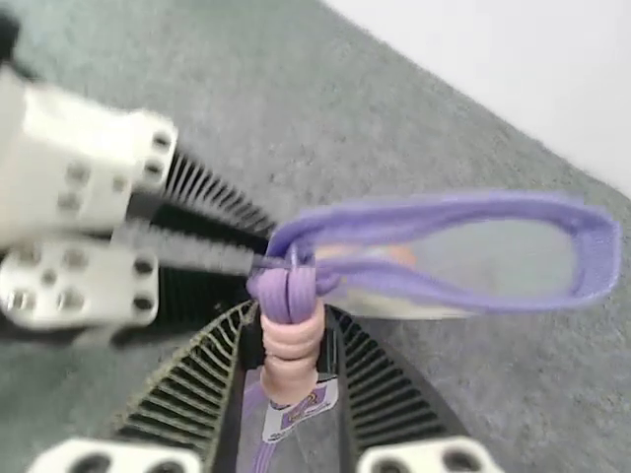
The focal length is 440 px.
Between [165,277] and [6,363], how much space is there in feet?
0.69

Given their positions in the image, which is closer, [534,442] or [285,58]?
[534,442]

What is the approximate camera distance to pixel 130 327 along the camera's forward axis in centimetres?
12.1

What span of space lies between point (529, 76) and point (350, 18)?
8.88 inches

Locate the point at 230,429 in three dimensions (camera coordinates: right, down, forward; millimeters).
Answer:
(-19, 38, 87)

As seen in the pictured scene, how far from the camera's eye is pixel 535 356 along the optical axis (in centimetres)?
35.8

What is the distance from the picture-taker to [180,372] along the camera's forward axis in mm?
94

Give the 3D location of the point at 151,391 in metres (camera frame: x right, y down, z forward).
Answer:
(-0.034, 0.030, 0.086)

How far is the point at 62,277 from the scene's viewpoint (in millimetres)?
107

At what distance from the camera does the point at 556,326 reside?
378 millimetres

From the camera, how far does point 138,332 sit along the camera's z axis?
4.86 inches

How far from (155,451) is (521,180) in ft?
1.54

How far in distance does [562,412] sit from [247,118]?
36.3 centimetres

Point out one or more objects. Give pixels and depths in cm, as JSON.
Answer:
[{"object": "pink bead", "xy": [289, 350], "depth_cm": 10.5}]

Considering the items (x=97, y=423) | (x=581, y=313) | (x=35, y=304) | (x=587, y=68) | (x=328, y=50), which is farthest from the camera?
(x=328, y=50)

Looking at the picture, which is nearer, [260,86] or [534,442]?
[534,442]

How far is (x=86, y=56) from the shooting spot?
418mm

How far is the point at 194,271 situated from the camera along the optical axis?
14.5 centimetres
